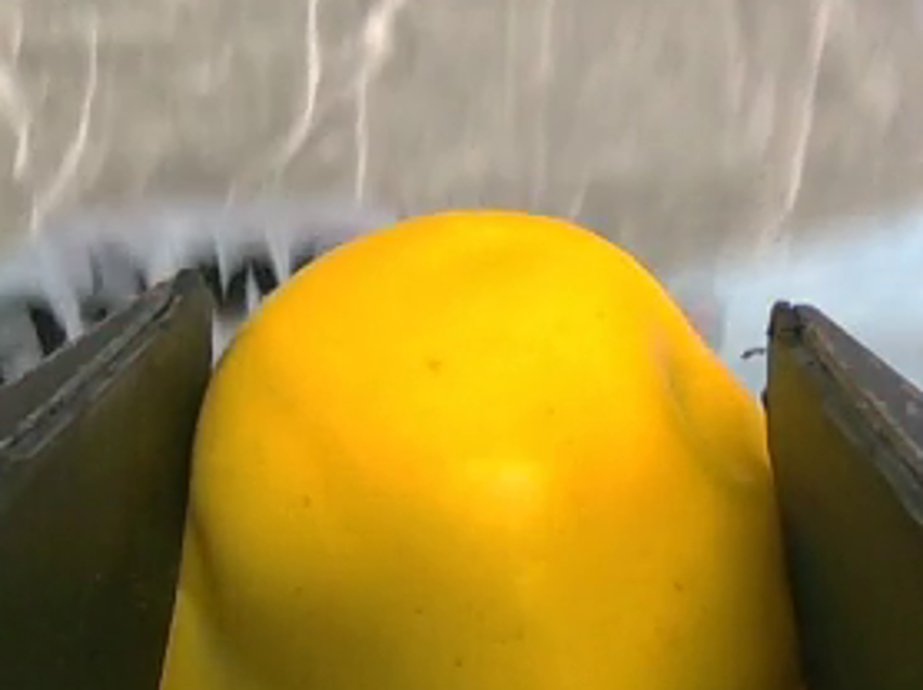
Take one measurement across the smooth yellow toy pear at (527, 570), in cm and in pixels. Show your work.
Real size ≈ 5.9 cm
Opposite edges: (192, 519), (789, 610)
Apparent size = √((789 − 192)² + (610 − 519)²) = 604 px
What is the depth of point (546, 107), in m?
0.528
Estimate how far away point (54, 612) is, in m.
0.099
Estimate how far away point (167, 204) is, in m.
0.412
